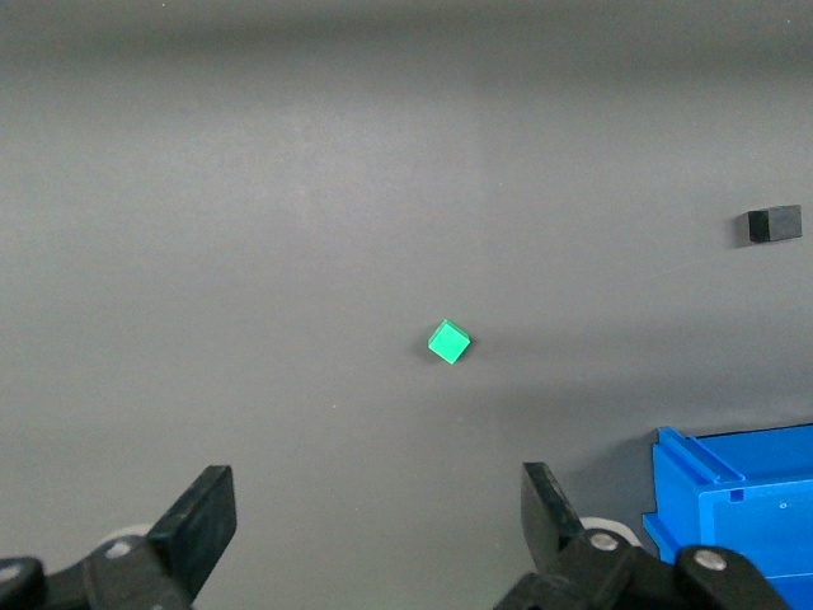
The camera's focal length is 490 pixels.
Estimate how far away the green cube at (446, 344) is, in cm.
56.2
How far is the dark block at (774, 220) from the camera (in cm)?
56.9
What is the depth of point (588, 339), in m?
0.603
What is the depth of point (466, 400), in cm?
62.4
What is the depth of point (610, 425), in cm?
62.1
